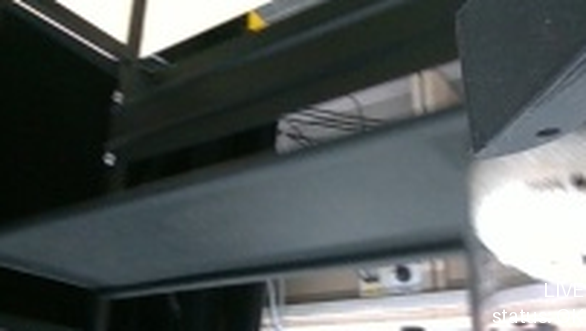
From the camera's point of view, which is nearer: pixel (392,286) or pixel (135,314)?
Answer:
Pixel (135,314) is closest.
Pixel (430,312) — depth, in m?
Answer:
1.65 m.
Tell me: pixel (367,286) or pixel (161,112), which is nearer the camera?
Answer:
Going with pixel (161,112).
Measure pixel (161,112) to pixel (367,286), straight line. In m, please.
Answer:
Around 1.43 m.
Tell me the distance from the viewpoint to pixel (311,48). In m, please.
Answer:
Depth: 0.36 m.
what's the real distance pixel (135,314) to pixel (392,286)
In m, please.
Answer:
roughly 0.70 m
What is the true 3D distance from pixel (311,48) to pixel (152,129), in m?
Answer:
0.12 m
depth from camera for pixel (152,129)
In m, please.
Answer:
Close to 0.40 m.
